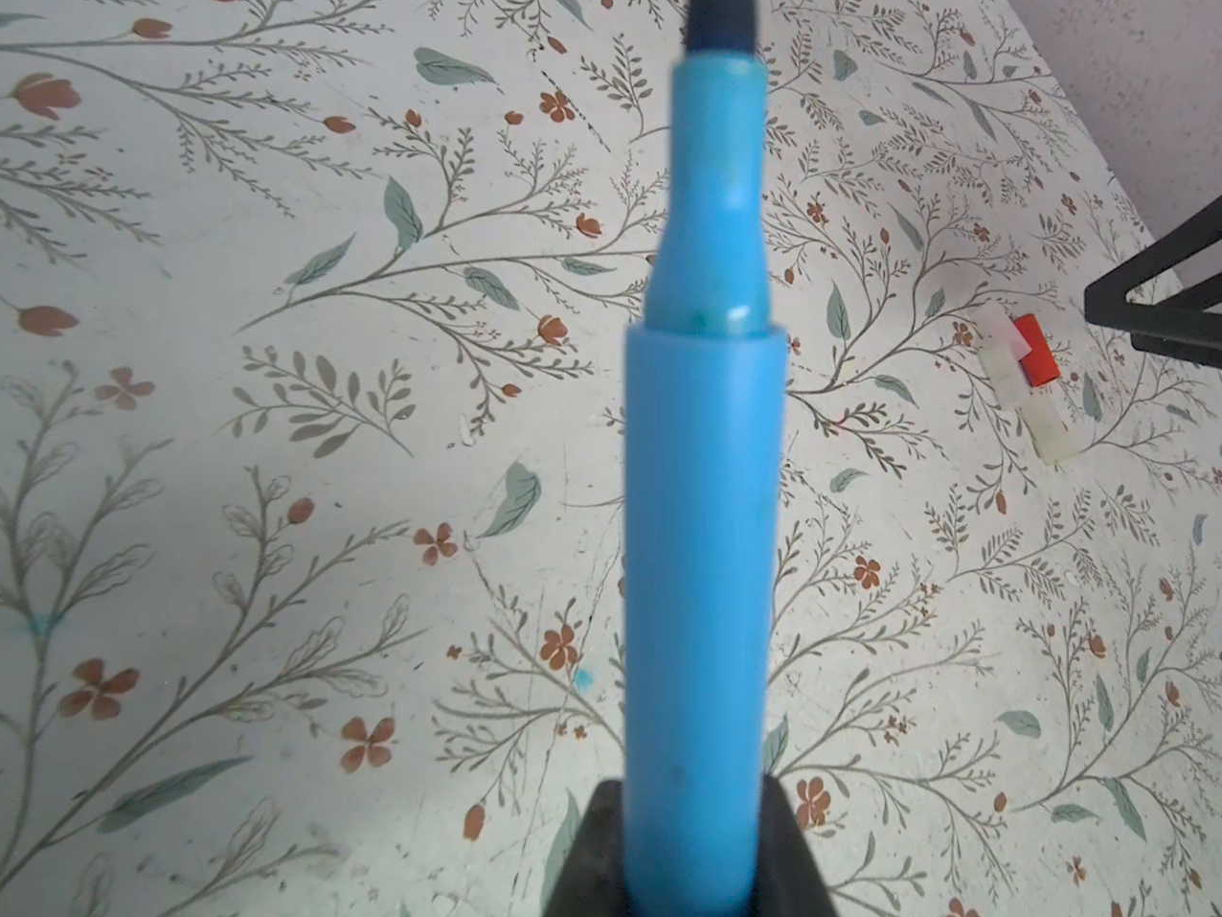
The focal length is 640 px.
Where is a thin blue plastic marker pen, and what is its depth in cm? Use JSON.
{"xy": [705, 349], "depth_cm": 5.3}
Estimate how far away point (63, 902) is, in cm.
14.2
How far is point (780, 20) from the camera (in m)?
0.40
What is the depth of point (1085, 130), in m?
0.55
